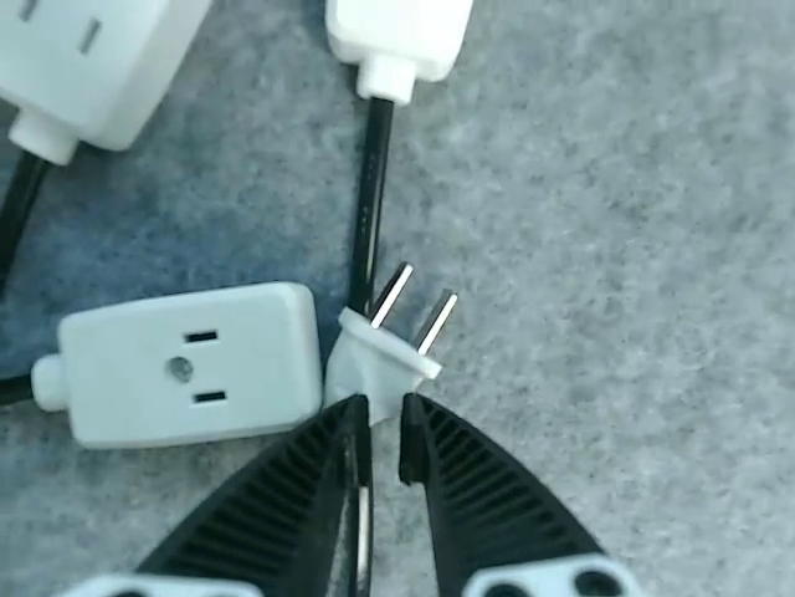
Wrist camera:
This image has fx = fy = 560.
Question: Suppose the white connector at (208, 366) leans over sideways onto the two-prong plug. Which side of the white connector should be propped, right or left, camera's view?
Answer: right

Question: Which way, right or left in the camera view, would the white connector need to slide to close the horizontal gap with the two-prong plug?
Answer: right

